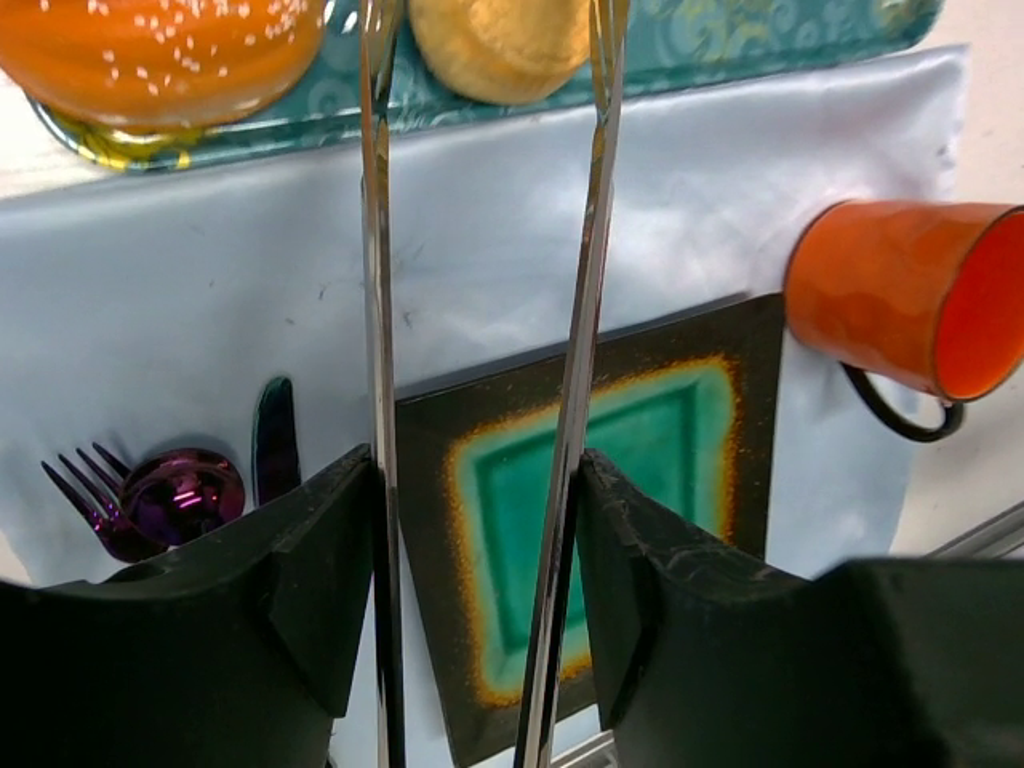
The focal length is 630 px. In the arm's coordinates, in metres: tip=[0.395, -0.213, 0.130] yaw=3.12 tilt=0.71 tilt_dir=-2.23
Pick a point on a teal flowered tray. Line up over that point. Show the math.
Teal flowered tray: pixel (688, 44)
Spot straight below the gripper: (358, 349)
Offset right in the image ~ 0.145 m
Offset up in the image ~ 0.115 m
Image right, in the arm's axes = (cos(yaw), sin(yaw)) = (cos(3.12), sin(3.12)) = (-1.000, 0.022)
Image up, in the arm's axes = (-sin(yaw), cos(yaw)) = (-0.022, -1.000)
Move = offset right * image right + offset up * image up = 0.145 * (-1.000, 0.022) + 0.115 * (-0.022, -1.000) = (-0.148, -0.112) m
New position = tip + move = (0.395, -0.213) + (-0.148, -0.112) = (0.247, -0.325) m
Distance to move = sqrt((-0.148)**2 + (-0.112)**2) = 0.186 m
Lined up before moving (within 0.02 m)? 0.186 >= 0.02, so no
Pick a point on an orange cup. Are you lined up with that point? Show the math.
Orange cup: pixel (904, 288)
Spot straight below the gripper: (358, 349)
Offset right in the image ~ 0.224 m
Offset up in the image ~ 0.016 m
Image right, in the arm's axes = (cos(yaw), sin(yaw)) = (cos(3.12), sin(3.12)) = (-1.000, 0.022)
Image up, in the arm's axes = (-sin(yaw), cos(yaw)) = (-0.022, -1.000)
Move = offset right * image right + offset up * image up = 0.224 * (-1.000, 0.022) + 0.016 * (-0.022, -1.000) = (-0.224, -0.011) m
New position = tip + move = (0.395, -0.213) + (-0.224, -0.011) = (0.171, -0.224) m
Distance to move = sqrt((-0.224)**2 + (-0.011)**2) = 0.224 m
Lined up (within 0.02 m)? 0.224 >= 0.02, so no
